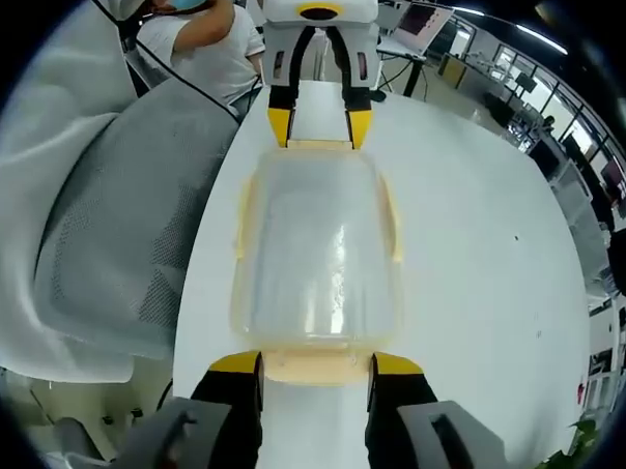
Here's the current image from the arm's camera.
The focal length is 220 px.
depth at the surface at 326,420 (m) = 0.17
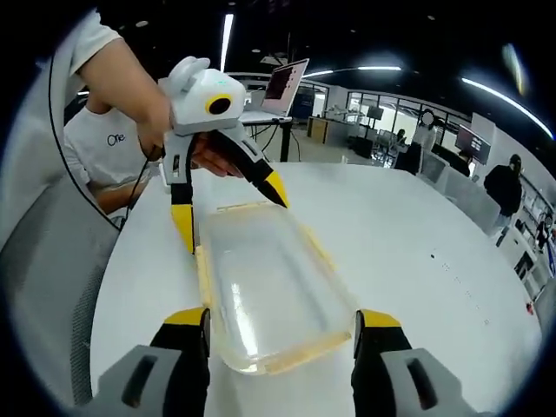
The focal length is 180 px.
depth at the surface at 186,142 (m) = 0.17
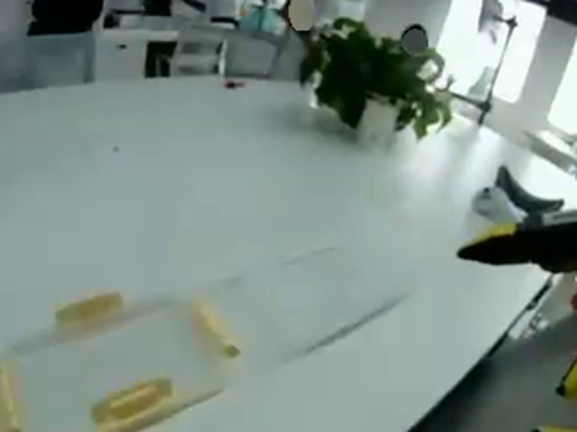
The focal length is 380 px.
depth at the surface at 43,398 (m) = 0.21
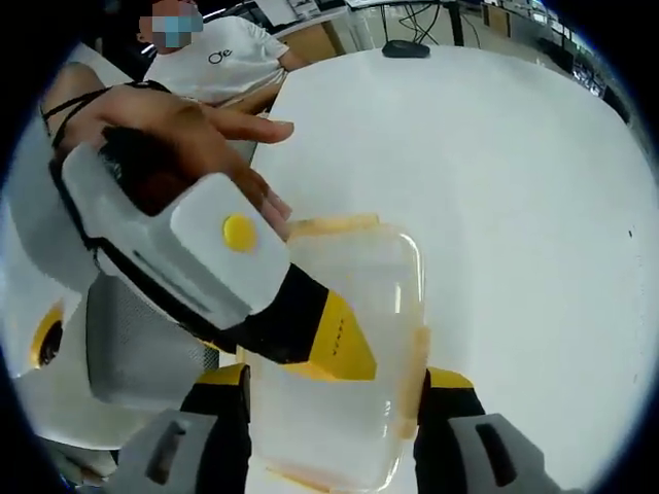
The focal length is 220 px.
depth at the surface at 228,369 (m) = 0.09
